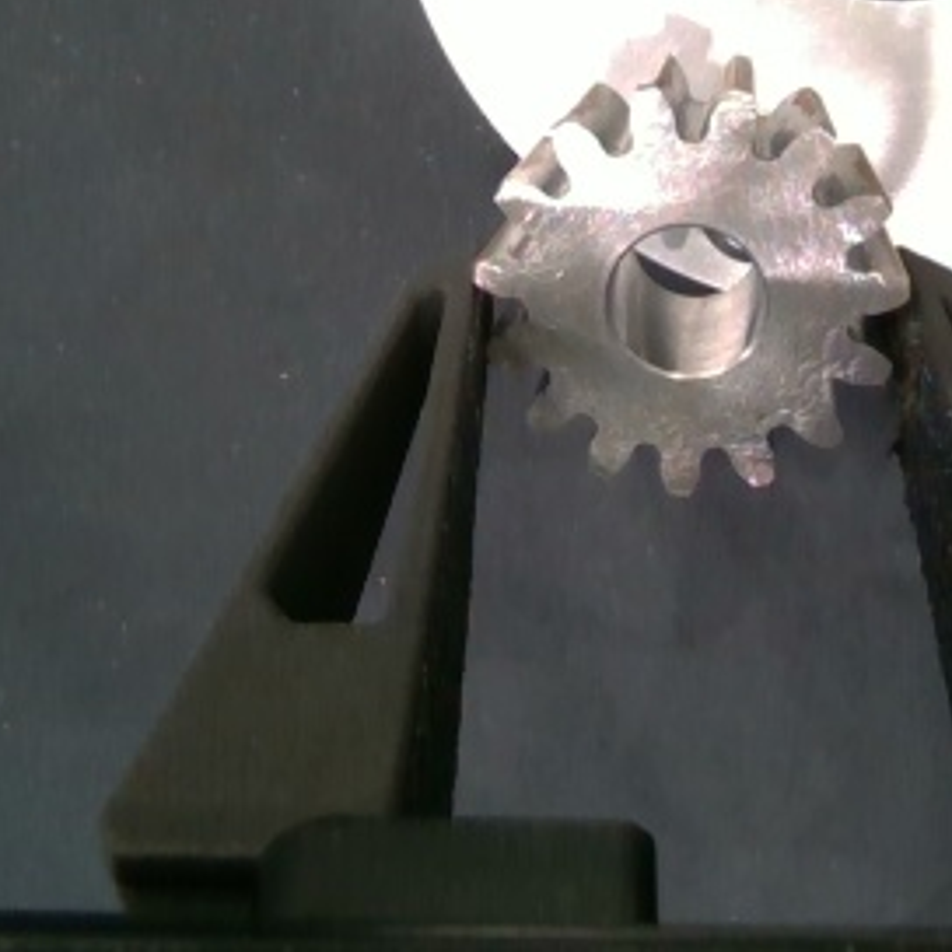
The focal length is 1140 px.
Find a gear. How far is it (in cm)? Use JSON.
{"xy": [694, 306], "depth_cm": 12.8}
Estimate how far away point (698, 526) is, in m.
0.18
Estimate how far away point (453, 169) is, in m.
0.16
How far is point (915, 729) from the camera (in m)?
0.19
